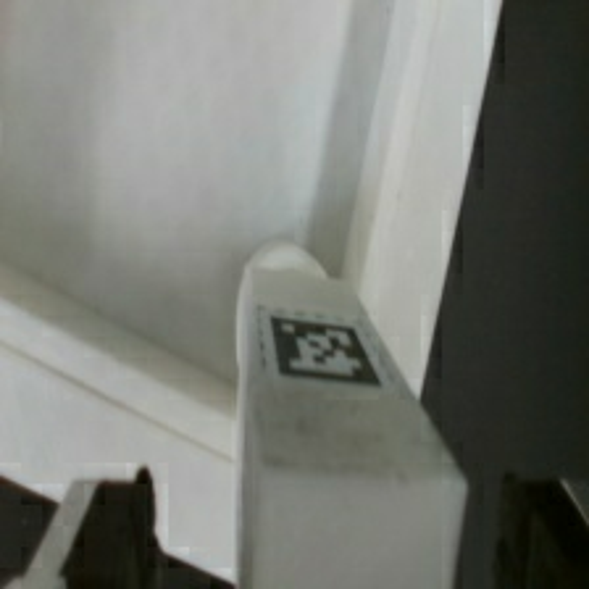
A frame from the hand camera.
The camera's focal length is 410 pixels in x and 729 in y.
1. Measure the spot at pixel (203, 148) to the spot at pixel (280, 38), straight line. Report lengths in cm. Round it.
4
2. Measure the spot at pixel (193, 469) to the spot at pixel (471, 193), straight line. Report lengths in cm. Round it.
12
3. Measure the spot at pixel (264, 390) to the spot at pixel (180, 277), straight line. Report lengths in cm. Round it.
9
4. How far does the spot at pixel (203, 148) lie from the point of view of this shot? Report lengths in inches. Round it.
6
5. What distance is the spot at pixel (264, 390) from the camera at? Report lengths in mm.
72
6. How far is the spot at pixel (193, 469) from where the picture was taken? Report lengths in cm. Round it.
13
